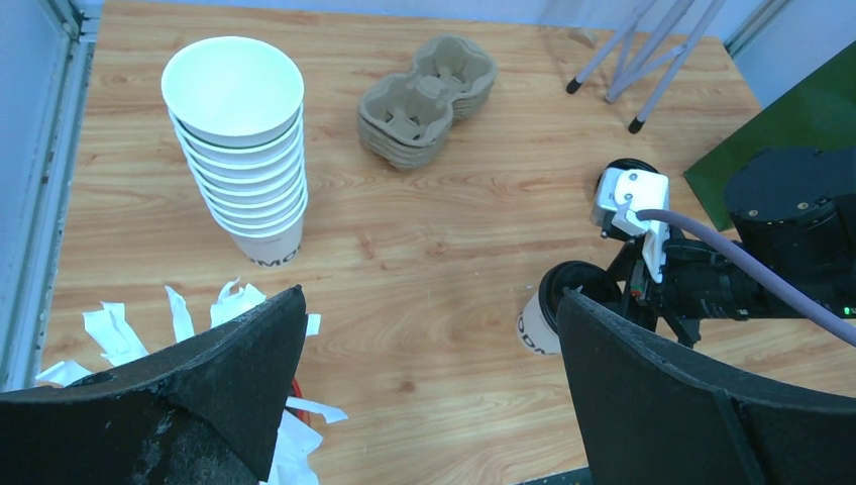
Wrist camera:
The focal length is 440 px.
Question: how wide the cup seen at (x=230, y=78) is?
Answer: Measured across, the cup seen at (x=230, y=78) comes to 8.8 centimeters.

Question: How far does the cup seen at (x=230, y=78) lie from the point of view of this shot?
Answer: The z-distance from the camera to the cup seen at (x=230, y=78) is 32.3 centimeters.

